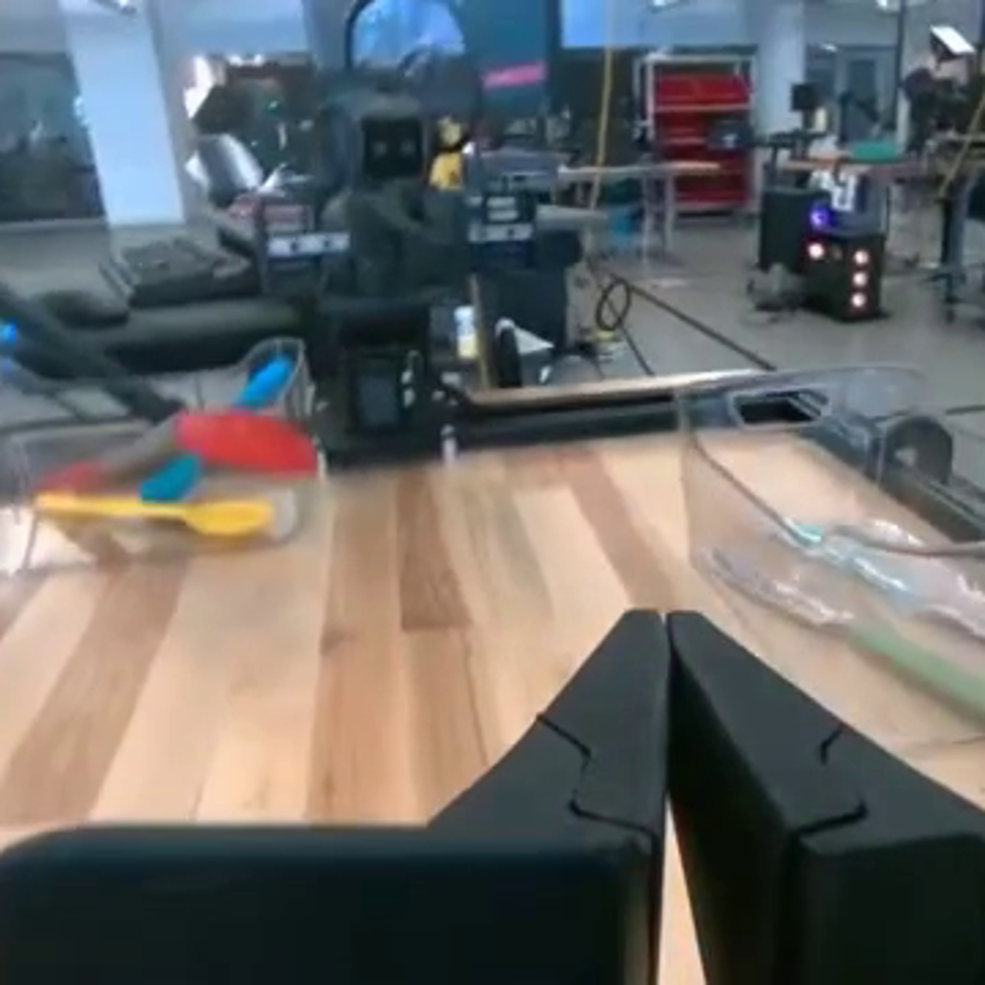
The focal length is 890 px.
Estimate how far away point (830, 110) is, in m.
5.096
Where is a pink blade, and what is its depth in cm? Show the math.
Position in the image: (247, 441)
Edge pixels: (180, 433), (316, 449)
Apparent size = sqrt((316 - 180)**2 + (449 - 433)**2) = 137 px
Actual size ~ 7.3 cm
Distance from the camera = focal length * actual size / apparent size = 890 * 7.3 / 137 = 47.4 cm
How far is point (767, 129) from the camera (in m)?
5.202
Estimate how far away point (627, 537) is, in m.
0.602
